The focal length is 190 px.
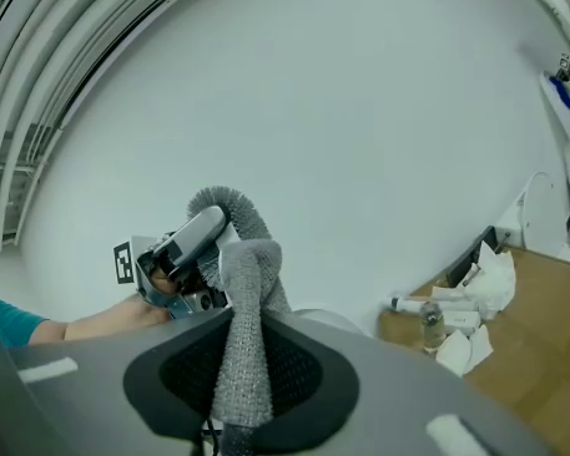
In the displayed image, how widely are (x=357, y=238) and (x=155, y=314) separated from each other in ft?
2.094

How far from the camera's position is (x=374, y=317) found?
0.709 m

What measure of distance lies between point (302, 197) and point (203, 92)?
60.3cm

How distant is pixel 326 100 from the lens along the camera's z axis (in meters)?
0.617

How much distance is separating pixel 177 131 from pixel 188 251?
0.743 m

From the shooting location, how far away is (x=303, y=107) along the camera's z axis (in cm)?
62.5

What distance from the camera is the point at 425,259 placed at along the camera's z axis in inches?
25.80

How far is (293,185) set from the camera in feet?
2.168

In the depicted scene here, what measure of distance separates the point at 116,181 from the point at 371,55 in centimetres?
131.2

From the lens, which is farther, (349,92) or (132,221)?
(132,221)

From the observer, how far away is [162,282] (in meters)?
0.183

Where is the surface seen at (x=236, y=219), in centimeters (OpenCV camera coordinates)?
(-5.0, -0.8, 19.0)

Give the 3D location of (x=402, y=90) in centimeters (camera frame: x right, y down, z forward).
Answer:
(48.0, -51.9, 59.2)

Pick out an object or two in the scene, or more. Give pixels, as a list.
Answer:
- grey knitted cloth (246, 330)
- small bottle (429, 325)

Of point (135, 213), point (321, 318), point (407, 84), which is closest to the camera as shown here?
point (321, 318)

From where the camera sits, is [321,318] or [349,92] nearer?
[321,318]

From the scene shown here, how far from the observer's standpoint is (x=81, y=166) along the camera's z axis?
0.712m

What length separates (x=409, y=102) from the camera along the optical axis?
1.957 ft
